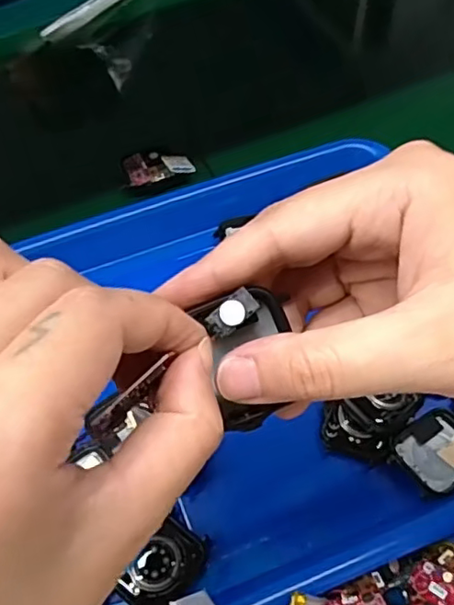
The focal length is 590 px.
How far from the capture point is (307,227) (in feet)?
0.53

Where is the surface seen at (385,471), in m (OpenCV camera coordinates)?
(0.079, 0.084, 0.294)

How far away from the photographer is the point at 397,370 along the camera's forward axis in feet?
0.48

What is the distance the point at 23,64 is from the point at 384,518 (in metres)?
0.98

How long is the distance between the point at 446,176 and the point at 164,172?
307 mm

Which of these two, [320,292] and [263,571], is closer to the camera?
[320,292]

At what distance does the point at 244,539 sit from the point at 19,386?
21.5 cm

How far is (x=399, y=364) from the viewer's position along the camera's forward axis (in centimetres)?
14.7

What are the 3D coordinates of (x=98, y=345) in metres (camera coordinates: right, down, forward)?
(-0.026, 0.009, 0.120)

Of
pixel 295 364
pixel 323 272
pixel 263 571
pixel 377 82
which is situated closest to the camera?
pixel 295 364

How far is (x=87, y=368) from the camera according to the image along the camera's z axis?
0.12 metres

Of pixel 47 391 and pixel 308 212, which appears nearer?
pixel 47 391

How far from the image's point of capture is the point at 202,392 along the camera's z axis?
0.15 m

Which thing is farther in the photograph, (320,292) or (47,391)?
(320,292)

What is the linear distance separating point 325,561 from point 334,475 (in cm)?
4.1

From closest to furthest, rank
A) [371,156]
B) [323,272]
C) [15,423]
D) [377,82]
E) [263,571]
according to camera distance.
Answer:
[15,423]
[323,272]
[263,571]
[371,156]
[377,82]

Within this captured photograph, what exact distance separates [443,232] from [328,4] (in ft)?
6.41

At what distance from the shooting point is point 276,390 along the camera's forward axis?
0.16 m

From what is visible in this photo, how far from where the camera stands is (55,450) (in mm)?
107

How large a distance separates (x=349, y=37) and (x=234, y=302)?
1993 mm

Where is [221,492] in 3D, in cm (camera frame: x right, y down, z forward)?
(-0.3, 9.7, 29.9)

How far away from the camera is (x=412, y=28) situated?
6.106 feet

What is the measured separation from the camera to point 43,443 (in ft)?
0.34
